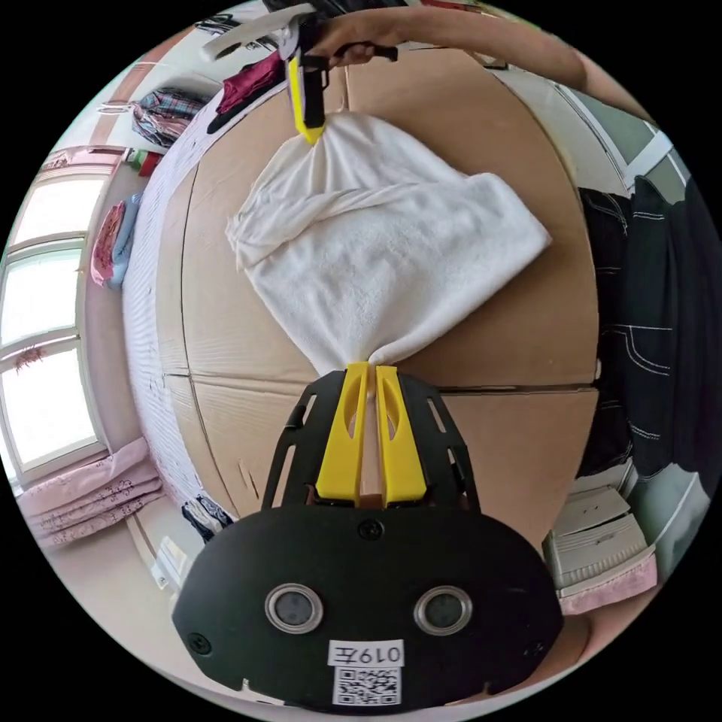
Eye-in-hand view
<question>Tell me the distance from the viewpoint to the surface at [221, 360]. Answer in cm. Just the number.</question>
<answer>41.2</answer>
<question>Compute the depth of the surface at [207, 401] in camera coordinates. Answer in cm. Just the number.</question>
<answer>48.3</answer>
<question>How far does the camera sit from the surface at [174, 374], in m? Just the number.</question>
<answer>0.571</answer>
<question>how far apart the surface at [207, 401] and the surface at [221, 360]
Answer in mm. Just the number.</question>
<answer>170</answer>
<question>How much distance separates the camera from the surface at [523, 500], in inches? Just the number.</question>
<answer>8.1</answer>
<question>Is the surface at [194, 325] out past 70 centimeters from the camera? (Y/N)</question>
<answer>N</answer>
